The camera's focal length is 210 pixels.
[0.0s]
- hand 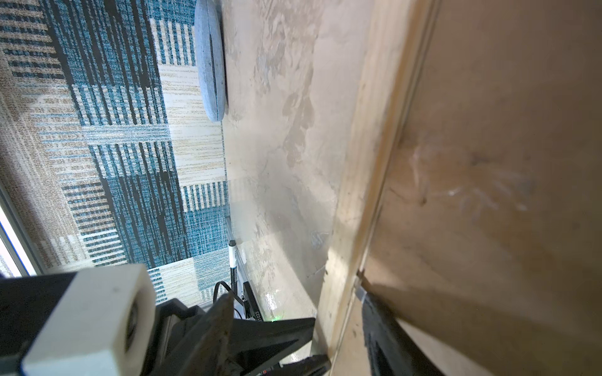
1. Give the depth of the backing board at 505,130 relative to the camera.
Somewhere near 5.0 cm.
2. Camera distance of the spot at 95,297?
That's 7.0 cm.
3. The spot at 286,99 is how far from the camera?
16.6 cm from the camera.
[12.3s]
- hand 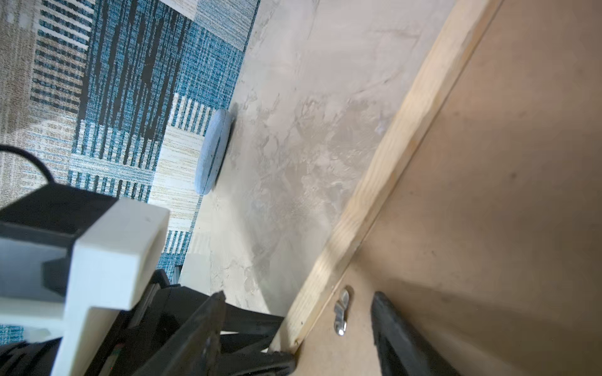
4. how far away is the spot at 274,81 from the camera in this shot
The camera is 27.9 cm from the spot at 274,81.
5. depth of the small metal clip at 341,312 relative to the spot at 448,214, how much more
It's 3.4 cm deeper.
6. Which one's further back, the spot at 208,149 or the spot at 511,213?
The spot at 208,149 lies farther out.
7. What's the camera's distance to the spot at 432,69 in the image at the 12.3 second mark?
The camera is 10.1 cm from the spot at 432,69 in the image at the 12.3 second mark.
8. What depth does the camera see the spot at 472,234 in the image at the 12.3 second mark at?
Approximately 8.0 cm.
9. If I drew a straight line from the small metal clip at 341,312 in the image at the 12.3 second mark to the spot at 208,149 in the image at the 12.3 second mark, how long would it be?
My estimate is 34.7 cm.
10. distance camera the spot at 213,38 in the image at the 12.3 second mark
46.8 cm from the camera.
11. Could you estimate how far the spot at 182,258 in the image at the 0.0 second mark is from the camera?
60.3 cm.
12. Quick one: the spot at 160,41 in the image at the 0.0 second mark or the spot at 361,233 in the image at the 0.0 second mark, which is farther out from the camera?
The spot at 160,41 in the image at the 0.0 second mark, by depth.
